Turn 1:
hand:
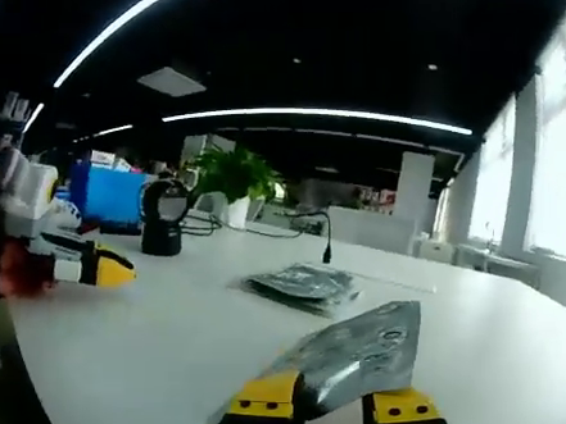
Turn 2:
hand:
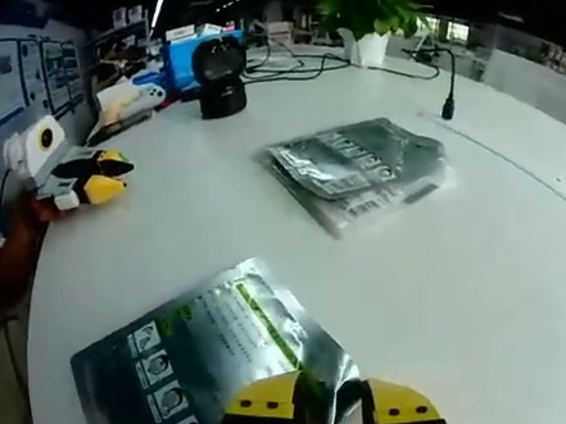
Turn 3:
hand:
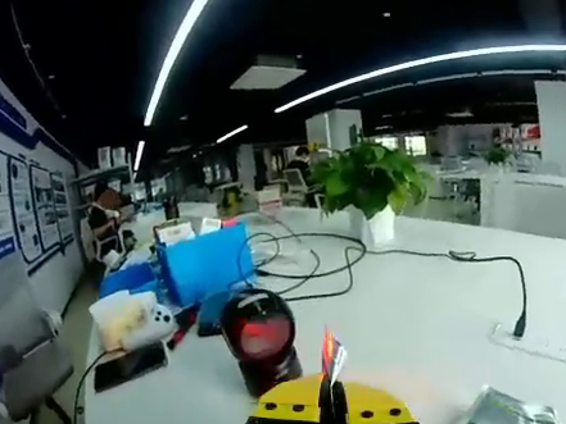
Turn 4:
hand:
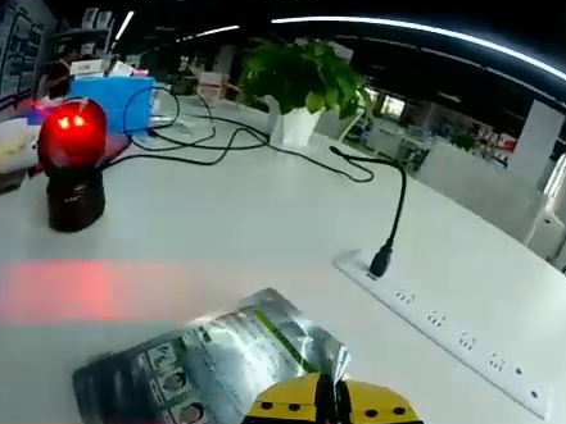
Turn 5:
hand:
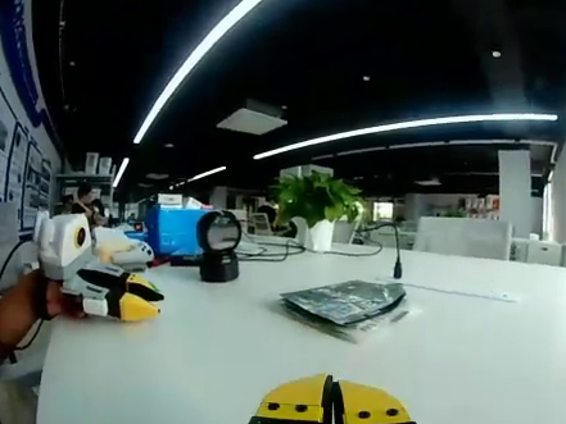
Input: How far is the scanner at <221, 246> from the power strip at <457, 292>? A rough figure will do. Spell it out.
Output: Forty-four centimetres
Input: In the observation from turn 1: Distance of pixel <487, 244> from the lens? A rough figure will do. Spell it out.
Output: Two hundred thirty-three centimetres
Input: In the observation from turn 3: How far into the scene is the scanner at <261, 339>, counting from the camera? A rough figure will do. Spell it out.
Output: Twenty-eight centimetres
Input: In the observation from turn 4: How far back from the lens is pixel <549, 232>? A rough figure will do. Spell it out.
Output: One hundred fifty-four centimetres
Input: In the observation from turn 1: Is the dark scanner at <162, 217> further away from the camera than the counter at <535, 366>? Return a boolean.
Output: True
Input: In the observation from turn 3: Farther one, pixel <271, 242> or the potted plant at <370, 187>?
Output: Pixel <271, 242>
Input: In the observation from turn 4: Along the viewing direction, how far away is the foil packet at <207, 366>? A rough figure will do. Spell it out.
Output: Twelve centimetres
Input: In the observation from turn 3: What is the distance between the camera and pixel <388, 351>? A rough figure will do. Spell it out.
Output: Thirty-three centimetres
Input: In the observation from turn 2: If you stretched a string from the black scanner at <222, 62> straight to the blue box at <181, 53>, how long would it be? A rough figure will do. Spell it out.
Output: Thirty-seven centimetres
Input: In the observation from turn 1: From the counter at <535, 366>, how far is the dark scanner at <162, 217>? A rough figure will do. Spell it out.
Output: Fifty-nine centimetres
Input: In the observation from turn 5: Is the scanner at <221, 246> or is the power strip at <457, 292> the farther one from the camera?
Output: The scanner
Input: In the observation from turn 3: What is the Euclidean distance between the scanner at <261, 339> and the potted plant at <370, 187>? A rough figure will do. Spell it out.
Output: Fifty-four centimetres
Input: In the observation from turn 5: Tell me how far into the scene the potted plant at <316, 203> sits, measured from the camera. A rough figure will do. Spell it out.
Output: Ninety-nine centimetres
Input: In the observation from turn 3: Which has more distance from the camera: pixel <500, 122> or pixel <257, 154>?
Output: Pixel <257, 154>
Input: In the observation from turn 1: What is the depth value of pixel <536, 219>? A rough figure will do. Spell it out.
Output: One hundred thirty-four centimetres
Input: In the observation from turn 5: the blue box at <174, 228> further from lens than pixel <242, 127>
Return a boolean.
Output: False
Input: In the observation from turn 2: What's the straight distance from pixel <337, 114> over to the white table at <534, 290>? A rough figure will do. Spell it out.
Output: Thirty-four centimetres
